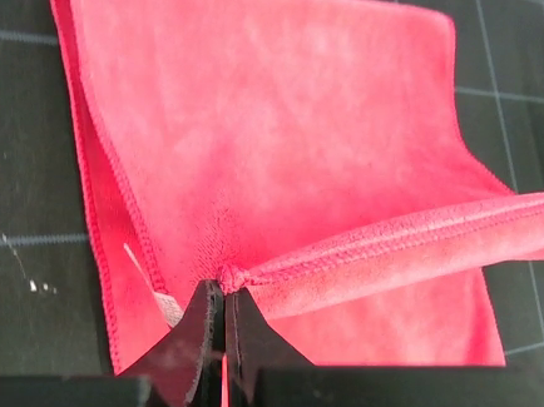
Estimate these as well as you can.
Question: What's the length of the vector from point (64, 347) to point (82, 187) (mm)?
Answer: 82 mm

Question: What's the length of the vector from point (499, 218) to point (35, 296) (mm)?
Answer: 227 mm

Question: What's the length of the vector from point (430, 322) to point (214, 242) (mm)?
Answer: 175 mm

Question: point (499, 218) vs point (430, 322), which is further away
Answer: point (430, 322)

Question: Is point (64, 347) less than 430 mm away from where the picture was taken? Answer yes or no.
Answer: yes

